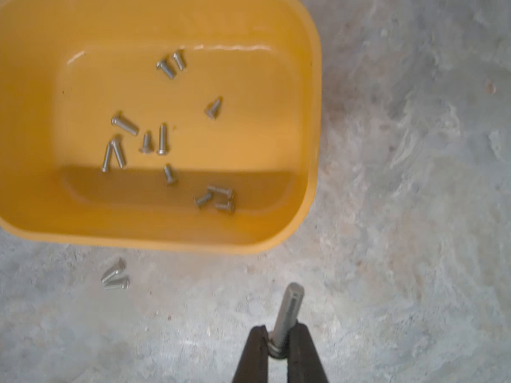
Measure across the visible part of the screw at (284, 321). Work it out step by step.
Real span ≈ 2.6 cm
Edge pixels: (274, 358), (296, 283)
Apparent span = √((296 - 274)² + (358 - 283)²) = 78 px
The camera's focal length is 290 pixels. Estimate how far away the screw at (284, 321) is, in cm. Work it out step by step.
Depth = focal length · real span / apparent span = 290 · 2.6 / 78 = 9.7 cm
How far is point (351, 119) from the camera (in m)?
0.24
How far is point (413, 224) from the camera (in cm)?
24.1
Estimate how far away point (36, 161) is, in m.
0.25
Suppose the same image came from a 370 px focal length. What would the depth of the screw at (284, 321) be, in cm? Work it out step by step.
Depth = focal length · real span / apparent span = 370 · 2.6 / 78 = 12.3 cm
